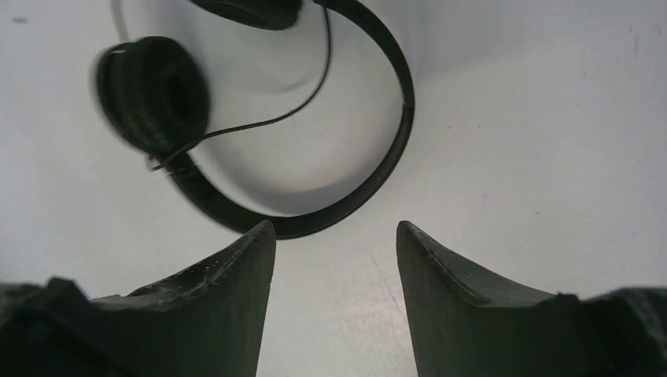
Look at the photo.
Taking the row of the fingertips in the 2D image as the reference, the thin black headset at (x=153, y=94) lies above it.
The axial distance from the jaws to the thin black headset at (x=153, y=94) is 7.8 centimeters.
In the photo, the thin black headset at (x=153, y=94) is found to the left of the gripper.
